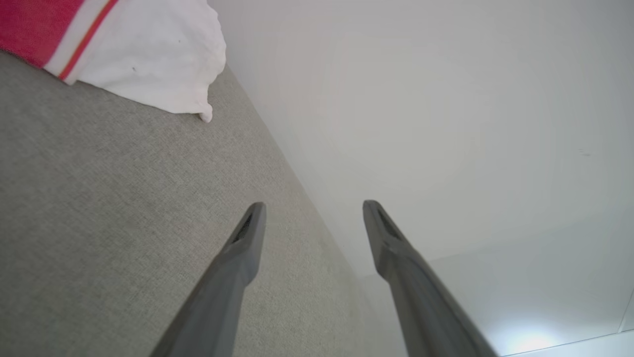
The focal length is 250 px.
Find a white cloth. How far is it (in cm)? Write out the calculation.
Position in the image: (157, 60)
Endpoints: (106, 34), (223, 66)
Span in pixels = sqrt((223 - 106)^2 + (66 - 34)^2) = 121 px
Real span ≈ 10.1 cm
Depth = focal length * real span / span in pixels = 250 * 10.1 / 121 = 20.9 cm
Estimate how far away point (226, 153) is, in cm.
27.4
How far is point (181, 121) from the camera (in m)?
0.232
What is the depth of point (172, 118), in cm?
22.1
